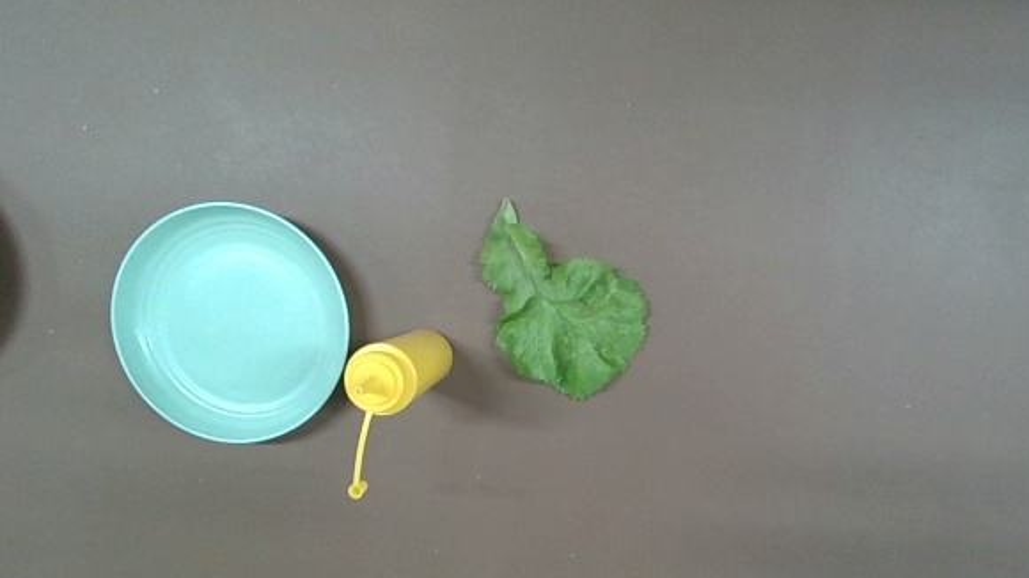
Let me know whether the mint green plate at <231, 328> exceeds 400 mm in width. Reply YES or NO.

NO

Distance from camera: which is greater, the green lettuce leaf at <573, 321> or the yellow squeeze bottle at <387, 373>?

the green lettuce leaf

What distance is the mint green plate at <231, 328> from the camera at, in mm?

579 mm

